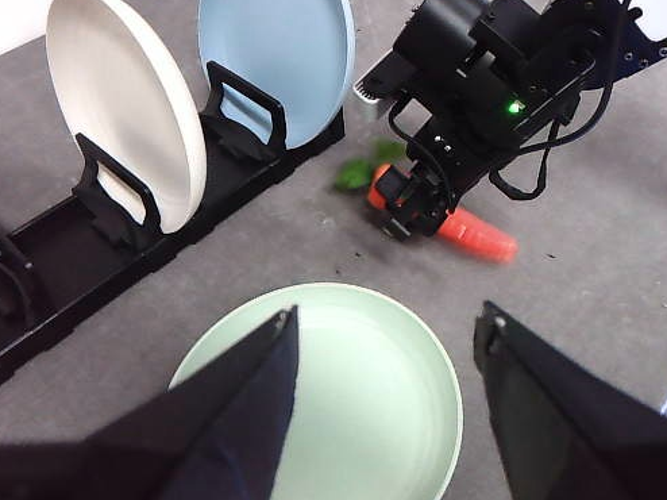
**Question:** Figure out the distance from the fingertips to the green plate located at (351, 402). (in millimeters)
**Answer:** 321 millimeters in a straight line.

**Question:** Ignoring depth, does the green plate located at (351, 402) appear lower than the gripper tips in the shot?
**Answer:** Yes.

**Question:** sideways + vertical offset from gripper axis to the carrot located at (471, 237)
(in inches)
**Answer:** In gripper coordinates, pointing the fingers straight at the carrot located at (471, 237) calls for a shift of 2.8 inches to the right and 5.5 inches down.

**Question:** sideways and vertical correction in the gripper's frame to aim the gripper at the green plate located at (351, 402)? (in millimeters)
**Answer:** You'd move 26 millimeters to the left and 213 millimeters down.

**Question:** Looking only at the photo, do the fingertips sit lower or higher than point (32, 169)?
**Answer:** The fingertips are lower in the photo.

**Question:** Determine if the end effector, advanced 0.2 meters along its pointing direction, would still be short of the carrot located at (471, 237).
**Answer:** yes

